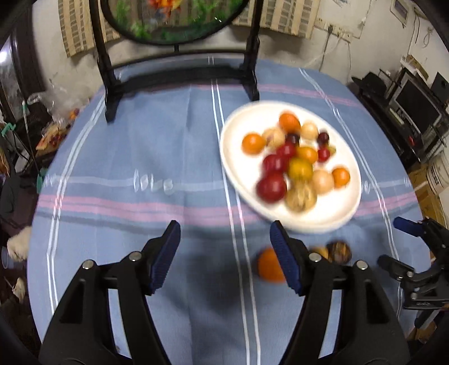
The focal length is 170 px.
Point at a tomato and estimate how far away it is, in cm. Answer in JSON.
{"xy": [272, 188], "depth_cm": 19.8}
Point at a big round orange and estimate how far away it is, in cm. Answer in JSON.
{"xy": [268, 267], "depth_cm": 16.3}
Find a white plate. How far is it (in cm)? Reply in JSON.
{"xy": [334, 208], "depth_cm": 22.6}
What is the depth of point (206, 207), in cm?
22.6
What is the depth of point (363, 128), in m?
0.344
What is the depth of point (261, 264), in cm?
17.3
